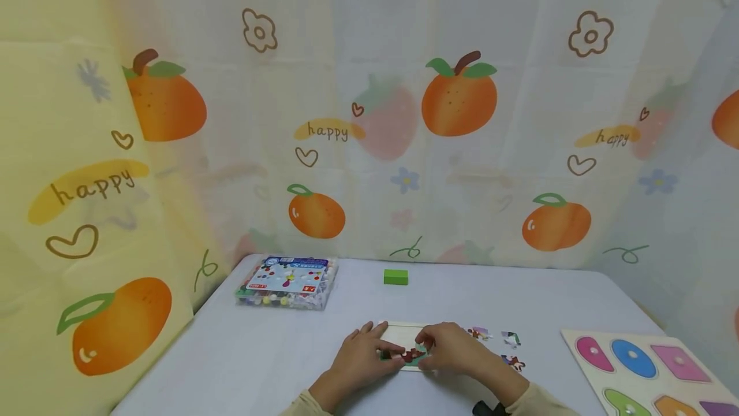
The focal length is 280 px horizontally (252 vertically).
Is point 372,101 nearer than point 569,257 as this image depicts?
Yes

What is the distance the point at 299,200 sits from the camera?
0.72 meters

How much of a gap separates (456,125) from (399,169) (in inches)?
6.24

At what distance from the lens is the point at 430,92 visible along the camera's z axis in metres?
0.55

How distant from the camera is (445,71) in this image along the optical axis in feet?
1.73

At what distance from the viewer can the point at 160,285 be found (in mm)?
488

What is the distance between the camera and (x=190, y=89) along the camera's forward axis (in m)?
0.53

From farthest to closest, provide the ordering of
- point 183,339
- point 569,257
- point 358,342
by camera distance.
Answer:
1. point 569,257
2. point 183,339
3. point 358,342

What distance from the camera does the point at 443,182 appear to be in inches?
25.68

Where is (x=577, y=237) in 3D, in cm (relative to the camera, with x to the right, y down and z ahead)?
(51.3, 8.4, 71.3)

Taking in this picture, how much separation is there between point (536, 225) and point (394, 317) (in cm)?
43.5

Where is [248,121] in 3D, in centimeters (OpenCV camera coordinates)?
(-28.0, -21.1, 61.1)

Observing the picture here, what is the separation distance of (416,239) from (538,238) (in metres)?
0.32

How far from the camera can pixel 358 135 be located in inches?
23.74

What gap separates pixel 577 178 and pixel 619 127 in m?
0.13

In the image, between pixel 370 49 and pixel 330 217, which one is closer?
pixel 370 49

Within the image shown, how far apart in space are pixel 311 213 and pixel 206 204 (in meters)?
0.24

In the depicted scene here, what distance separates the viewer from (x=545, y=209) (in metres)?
0.68

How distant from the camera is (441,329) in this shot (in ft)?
1.58

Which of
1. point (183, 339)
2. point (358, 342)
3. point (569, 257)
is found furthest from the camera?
point (569, 257)

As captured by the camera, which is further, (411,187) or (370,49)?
(411,187)

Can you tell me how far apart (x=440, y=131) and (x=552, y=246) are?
465 millimetres

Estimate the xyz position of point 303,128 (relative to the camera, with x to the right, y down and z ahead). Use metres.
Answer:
(-0.161, -0.193, 0.610)
